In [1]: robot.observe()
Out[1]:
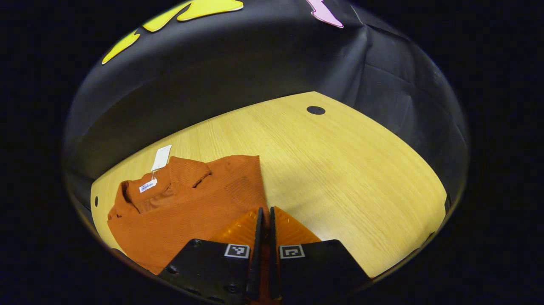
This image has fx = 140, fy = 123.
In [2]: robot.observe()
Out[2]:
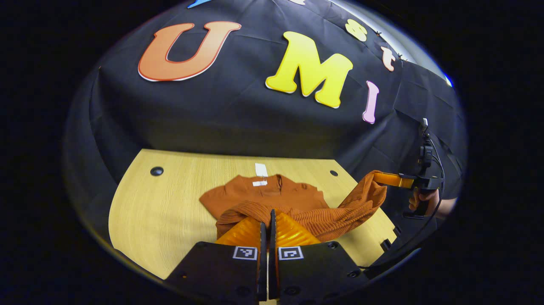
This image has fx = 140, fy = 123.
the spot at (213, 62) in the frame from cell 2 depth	307 millimetres.
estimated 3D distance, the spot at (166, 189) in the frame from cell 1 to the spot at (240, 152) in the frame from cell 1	167 millimetres.
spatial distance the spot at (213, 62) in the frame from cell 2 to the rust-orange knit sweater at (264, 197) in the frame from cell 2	518 millimetres.
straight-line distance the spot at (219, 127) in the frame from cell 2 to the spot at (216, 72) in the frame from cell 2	217 millimetres.
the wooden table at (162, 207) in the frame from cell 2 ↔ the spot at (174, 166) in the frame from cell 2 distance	198 millimetres.
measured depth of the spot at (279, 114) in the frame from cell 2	480 millimetres.
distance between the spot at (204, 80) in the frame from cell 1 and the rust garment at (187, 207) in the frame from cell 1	318 millimetres.
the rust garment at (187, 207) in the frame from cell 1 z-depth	162 millimetres.
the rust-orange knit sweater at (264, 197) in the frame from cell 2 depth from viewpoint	410 millimetres.
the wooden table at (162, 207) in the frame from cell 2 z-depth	257 millimetres.
